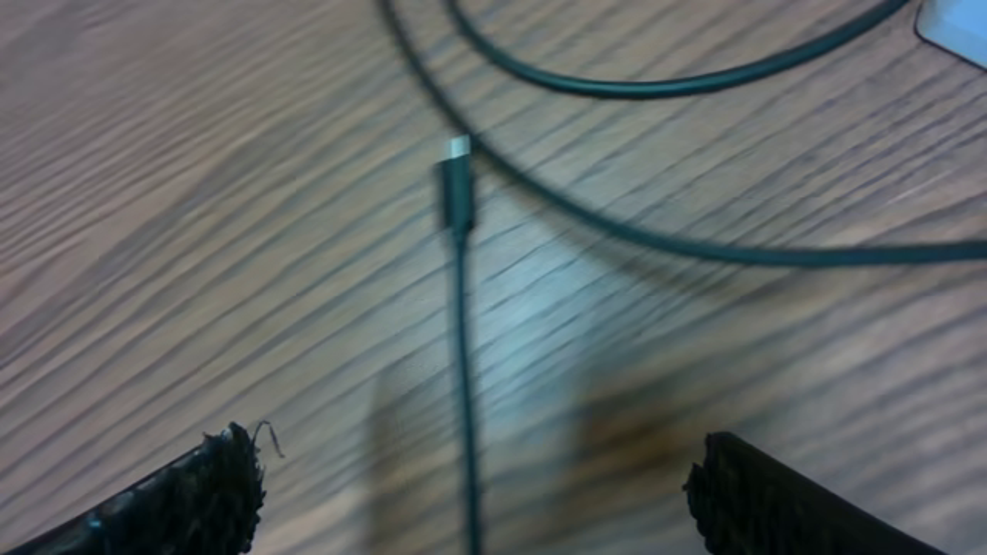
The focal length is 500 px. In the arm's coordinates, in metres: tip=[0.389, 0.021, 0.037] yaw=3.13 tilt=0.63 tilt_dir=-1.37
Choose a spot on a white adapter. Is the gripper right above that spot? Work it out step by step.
White adapter: at (950, 25)
Spot straight below the gripper: (514, 429)
Gap right in the image ≈ 0.117 m
Gap up in the image ≈ 0.105 m
Image right, in the arm's axes = (cos(yaw), sin(yaw)) = (cos(3.13), sin(3.13)) = (-1.000, 0.012)
Image up, in the arm's axes = (-sin(yaw), cos(yaw)) = (-0.012, -1.000)
Move = gap right * image right + gap up * image up = 0.117 * (-1.000, 0.012) + 0.105 * (-0.012, -1.000) = (-0.118, -0.104) m
Goal = tip + move = (0.389, 0.021) + (-0.118, -0.104) = (0.271, -0.083) m
Length of the move = sqrt((-0.118)^2 + (-0.104)^2) = 0.157 m
Lined up (within 0.02 m)? 0.157 >= 0.02, so no
